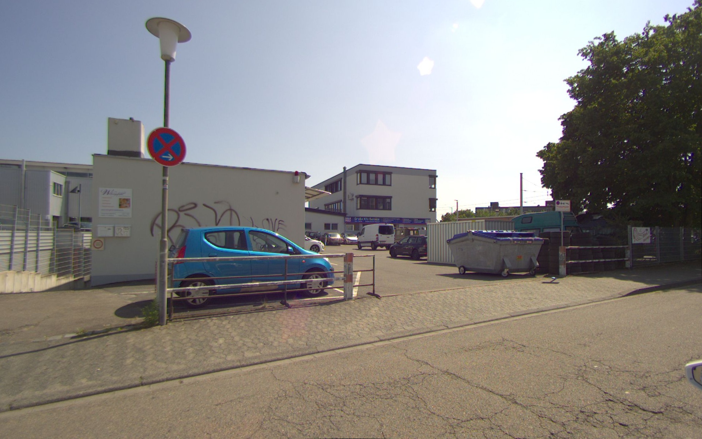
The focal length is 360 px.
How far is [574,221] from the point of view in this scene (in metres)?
17.7

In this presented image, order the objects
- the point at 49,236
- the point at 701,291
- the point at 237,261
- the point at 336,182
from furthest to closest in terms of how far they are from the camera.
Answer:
the point at 336,182, the point at 49,236, the point at 701,291, the point at 237,261

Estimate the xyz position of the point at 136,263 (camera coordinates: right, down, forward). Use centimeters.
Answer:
(-627, 113, 1038)

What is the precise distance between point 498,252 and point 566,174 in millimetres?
13884

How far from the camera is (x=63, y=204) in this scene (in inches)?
1770

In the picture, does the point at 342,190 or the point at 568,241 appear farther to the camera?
the point at 342,190

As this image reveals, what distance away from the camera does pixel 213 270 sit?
6.68 meters

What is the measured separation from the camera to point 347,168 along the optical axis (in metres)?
55.3

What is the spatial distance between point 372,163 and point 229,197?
42.1 m

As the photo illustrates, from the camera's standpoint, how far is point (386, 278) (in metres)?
10.7

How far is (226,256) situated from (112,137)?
23.0 feet

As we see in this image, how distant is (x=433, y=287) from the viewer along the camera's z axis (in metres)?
8.59

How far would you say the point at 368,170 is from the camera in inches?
2050

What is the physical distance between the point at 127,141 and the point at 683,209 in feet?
81.3

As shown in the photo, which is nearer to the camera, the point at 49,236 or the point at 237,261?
the point at 237,261

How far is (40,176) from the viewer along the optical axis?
4035 centimetres

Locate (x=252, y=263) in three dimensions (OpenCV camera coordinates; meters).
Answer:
(-1.97, 0.77, 7.04)

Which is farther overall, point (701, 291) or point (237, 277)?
point (701, 291)

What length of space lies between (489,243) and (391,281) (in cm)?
380

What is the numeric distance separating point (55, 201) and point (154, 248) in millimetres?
43680

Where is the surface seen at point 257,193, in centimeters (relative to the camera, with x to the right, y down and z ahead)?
(-312, -90, 1163)

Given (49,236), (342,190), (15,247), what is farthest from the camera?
(342,190)

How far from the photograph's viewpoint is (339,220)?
50248mm
